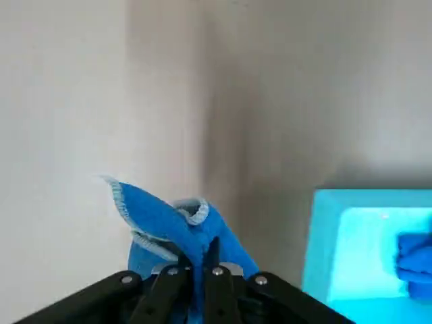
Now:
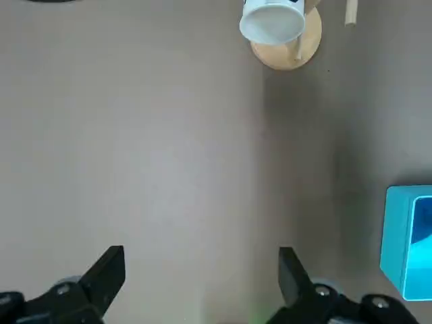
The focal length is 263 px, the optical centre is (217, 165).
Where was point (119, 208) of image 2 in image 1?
out of view
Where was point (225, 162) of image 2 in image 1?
[58, 136]
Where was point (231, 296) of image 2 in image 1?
out of view
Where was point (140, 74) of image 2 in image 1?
out of view
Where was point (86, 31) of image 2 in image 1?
out of view
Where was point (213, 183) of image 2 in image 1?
[40, 169]
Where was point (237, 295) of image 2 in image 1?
out of view
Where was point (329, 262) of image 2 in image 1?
hidden
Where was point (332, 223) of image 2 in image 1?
hidden
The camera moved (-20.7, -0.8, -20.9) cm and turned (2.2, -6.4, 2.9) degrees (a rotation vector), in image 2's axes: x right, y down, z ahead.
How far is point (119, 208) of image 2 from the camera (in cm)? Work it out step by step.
Same point in image 1: out of view, so can't triangulate
Estimated depth ~ 63.2 cm
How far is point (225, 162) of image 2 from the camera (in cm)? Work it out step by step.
Same point in image 1: (58, 136)
Lens distortion: small
Without the rotation = (58, 136) rotated by (-2.2, 6.4, -2.9) degrees = (95, 154)
Disparity in x = 95 - 225 = -130 px
Pixels from centre = 95 - 217 = -122 px
Depth = (focal length * move right - pixels from centre * move ahead) / disparity = (263 * (-20.7) - (-122) * (-20.9)) / (-130) = (-5444.1 - 2549.8) / (-130) = -7993.9 / (-130) = 61.5 cm
